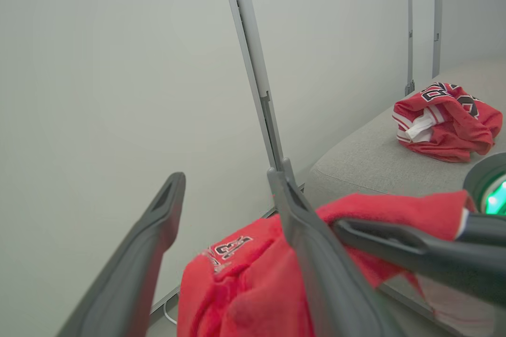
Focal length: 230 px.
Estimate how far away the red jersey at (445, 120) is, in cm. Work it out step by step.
Physical span ≈ 14.4 cm
Endpoints: (434, 158), (457, 85)
Span in pixels = √((457 − 434)² + (158 − 85)²) = 77 px
Depth = focal length × physical span ÷ span in pixels = 230 × 14.4 ÷ 77 = 43.0 cm
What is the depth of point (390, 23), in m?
1.109
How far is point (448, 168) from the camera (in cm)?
40.7
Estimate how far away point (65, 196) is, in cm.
50.0
